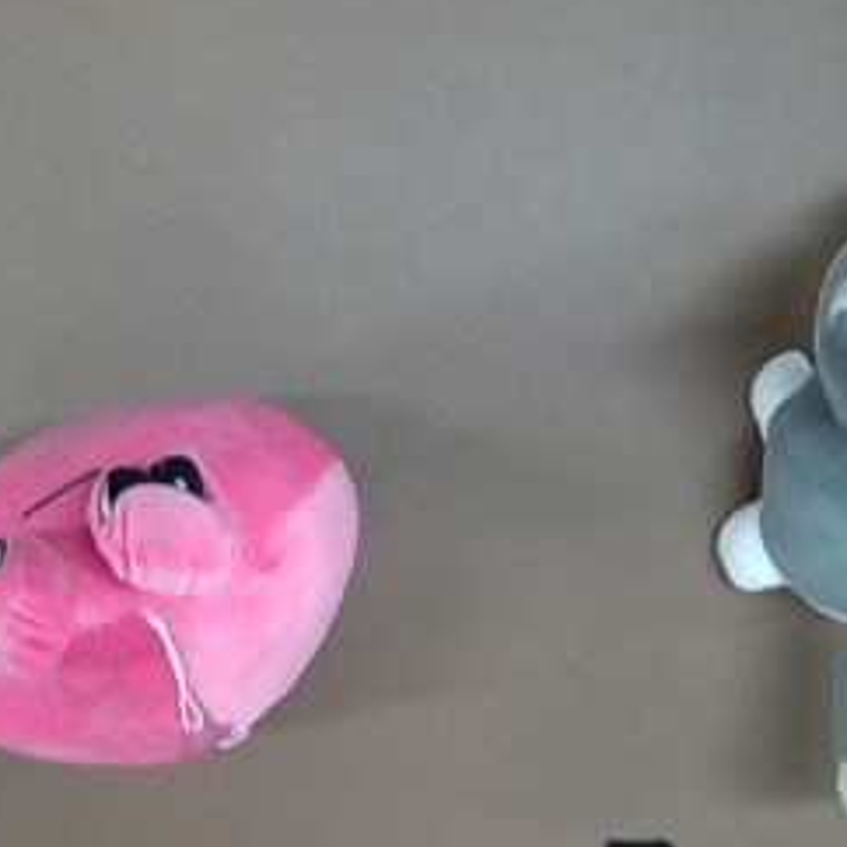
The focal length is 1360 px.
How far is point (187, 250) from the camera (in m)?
0.634
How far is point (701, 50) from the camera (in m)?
0.629
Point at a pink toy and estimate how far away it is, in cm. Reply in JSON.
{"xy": [127, 589], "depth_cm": 48.1}
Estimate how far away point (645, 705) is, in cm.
64.8
